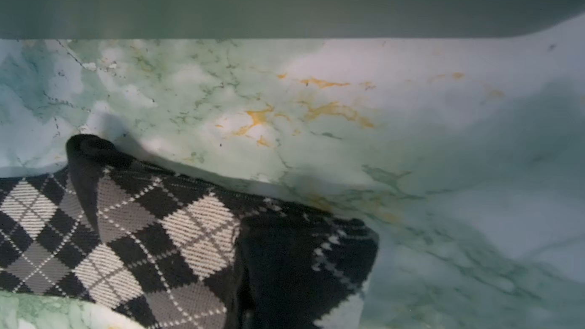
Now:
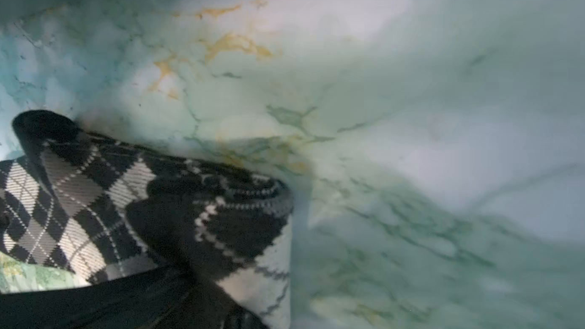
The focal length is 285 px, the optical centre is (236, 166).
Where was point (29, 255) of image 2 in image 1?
[21, 283]
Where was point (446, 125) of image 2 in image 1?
[513, 198]
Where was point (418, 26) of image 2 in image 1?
[498, 129]
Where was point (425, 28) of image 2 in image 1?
[503, 131]
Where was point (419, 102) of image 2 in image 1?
[495, 180]
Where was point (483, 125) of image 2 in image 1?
[539, 201]
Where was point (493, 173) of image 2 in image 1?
[544, 234]
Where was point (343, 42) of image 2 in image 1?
[439, 129]
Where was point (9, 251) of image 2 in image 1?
out of view
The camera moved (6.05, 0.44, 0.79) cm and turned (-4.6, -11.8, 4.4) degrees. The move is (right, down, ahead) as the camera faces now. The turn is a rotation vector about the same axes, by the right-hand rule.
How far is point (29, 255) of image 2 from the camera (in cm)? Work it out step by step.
Match in image 1: (21, 283)
Lens distortion: small, but non-square pixels can throw off triangulation
Estimated depth ≈ 20.7 cm
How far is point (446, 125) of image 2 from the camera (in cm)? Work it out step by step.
Match in image 1: (513, 198)
Lens distortion: small
Without the rotation = (513, 198) rotated by (4.6, 11.8, -4.4) degrees = (658, 151)
Shift in x = 658 - 446 = 212 px
Pixels from centre = 658 - 236 = 422 px
Depth = (focal length * move right - pixels from centre * move ahead) / shift = (285 * 6.05 - 422 * 0.79) / 212 = (1724.25 - 333.38) / 212 = 1390.87 / 212 = 6.6 cm
